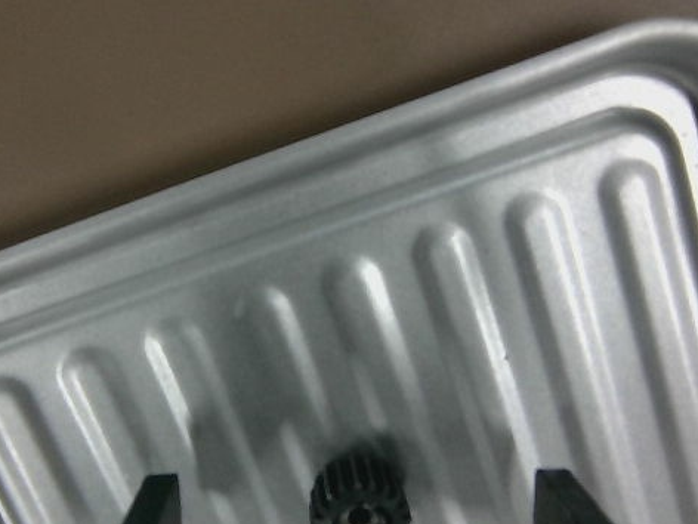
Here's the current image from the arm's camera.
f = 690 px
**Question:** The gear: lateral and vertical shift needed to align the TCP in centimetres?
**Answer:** 0.1 cm right, 0.2 cm down

